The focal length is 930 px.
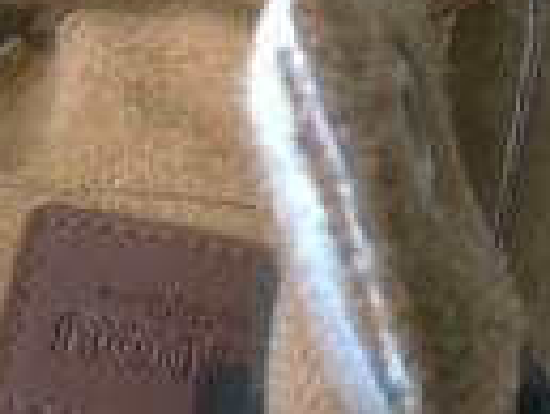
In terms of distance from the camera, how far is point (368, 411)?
0.066 m

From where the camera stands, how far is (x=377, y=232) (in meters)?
0.068

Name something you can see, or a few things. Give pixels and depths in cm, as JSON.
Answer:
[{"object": "tongue label", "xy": [117, 330], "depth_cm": 11.3}]

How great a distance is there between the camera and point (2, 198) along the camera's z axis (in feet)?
0.412

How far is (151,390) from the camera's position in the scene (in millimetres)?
110
